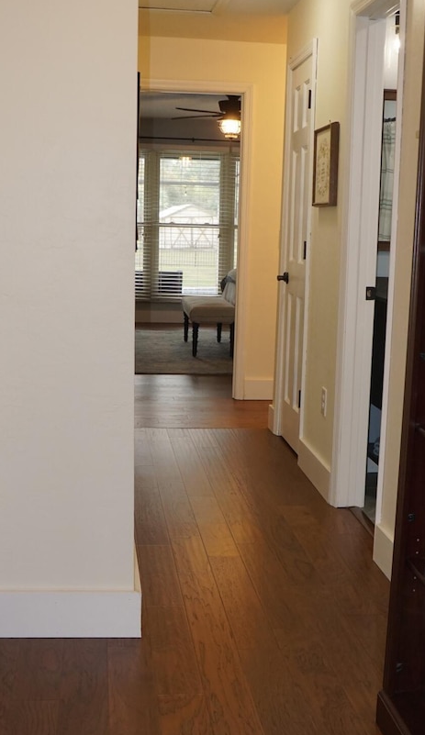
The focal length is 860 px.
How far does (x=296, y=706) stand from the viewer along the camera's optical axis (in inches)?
90.8

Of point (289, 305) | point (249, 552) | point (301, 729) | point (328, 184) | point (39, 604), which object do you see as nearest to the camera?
point (301, 729)

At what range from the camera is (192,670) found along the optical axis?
8.09 ft

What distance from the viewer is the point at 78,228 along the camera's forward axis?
247 cm

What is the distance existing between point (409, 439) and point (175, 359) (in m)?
5.98

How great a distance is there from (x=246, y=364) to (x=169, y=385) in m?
0.77

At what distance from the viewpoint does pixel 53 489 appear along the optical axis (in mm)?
2586

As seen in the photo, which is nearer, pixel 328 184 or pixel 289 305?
pixel 328 184

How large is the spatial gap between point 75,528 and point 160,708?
60 cm

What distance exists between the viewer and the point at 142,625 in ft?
8.95

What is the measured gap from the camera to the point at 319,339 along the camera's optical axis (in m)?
4.24

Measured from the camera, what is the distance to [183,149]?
1083cm

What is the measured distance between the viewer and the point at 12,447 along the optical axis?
2.55 metres

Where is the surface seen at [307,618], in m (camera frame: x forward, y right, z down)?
(2.82, 0.31, 0.81)

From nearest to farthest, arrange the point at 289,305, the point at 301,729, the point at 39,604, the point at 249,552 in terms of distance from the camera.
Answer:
the point at 301,729 < the point at 39,604 < the point at 249,552 < the point at 289,305

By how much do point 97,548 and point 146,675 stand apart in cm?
41

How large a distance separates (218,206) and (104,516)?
8751 millimetres

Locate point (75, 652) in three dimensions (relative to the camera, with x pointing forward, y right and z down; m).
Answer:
(2.54, -0.40, 0.84)

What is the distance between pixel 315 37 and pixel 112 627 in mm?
3101

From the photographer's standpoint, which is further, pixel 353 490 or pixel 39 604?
pixel 353 490

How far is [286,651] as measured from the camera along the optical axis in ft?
8.52

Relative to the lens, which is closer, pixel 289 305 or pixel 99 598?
pixel 99 598

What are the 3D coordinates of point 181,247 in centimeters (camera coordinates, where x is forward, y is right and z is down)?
(1109, -40, -156)
